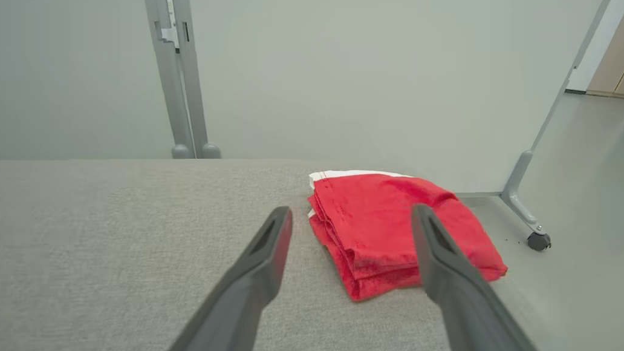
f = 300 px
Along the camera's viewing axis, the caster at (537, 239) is 88.4 cm out.
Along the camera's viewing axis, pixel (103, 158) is 73.7 cm out.
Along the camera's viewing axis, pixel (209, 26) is 62.5 cm out.
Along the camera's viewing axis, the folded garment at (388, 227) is 27.8 cm out.
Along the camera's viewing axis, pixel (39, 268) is 25.0 cm out.
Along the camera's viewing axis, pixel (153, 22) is 60.8 cm out.
